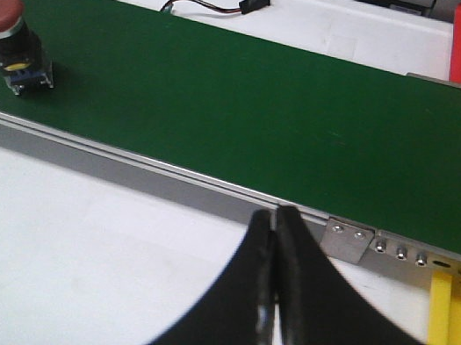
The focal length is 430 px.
- which way to nudge the arm for the red button at (8, 6), left or right
Reply in plain English.
- Left, I think.
- how far in front of the tool tip is the red button at (8, 6), along the approach
Reply in plain English.
- 20.8 centimetres.
- How far should the fingers shift up or down, in the wrist frame, to be in line with the red button at (8, 6)? Reply in plain English.
- 4.2 centimetres up in the tool frame.
